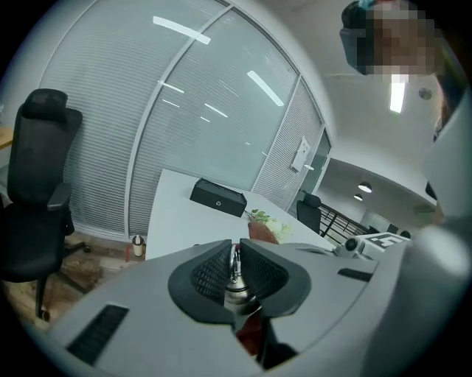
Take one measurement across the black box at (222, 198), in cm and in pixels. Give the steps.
Physical size ≈ 23.6 cm
Opposite edges: (194, 188), (245, 207)
Size in pixels = sqrt((245 - 194)^2 + (207 - 188)^2) = 54 px
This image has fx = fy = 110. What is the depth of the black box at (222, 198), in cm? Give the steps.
Depth = focal length * physical size / size in pixels = 110 * 23.6 / 54 = 48.1 cm
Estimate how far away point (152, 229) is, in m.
0.23
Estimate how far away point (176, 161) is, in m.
0.73
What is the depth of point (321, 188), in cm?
255.4
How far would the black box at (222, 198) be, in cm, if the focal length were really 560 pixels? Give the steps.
Depth = focal length * physical size / size in pixels = 560 * 23.6 / 54 = 244.7 cm
